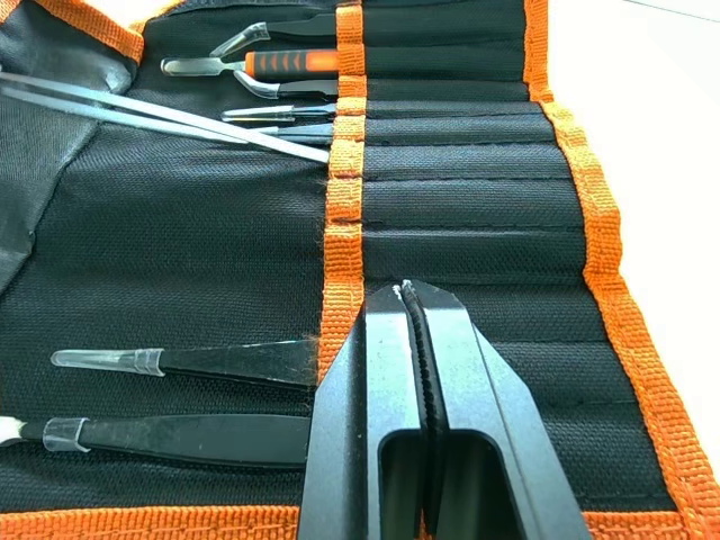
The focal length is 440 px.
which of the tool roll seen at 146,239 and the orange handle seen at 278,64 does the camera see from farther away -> The orange handle.
